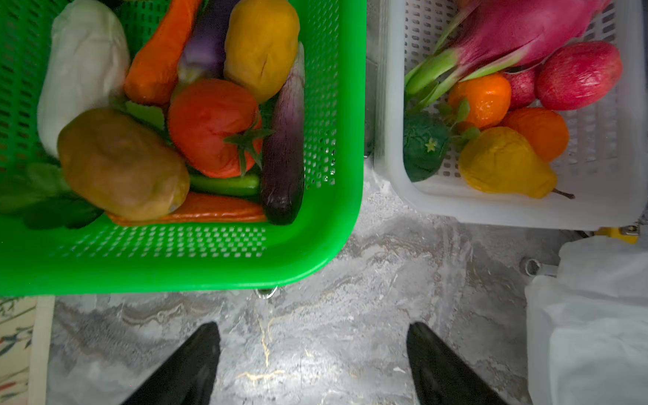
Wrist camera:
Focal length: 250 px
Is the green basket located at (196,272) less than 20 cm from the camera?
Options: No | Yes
Yes

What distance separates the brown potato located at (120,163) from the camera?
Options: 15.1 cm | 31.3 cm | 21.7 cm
15.1 cm

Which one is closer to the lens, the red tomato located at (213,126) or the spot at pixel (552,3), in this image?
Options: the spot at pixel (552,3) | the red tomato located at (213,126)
the red tomato located at (213,126)

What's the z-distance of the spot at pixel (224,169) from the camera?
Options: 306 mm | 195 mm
195 mm

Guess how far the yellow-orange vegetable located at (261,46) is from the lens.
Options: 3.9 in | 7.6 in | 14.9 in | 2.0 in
7.6 in

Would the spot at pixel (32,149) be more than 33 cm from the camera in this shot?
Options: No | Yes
No

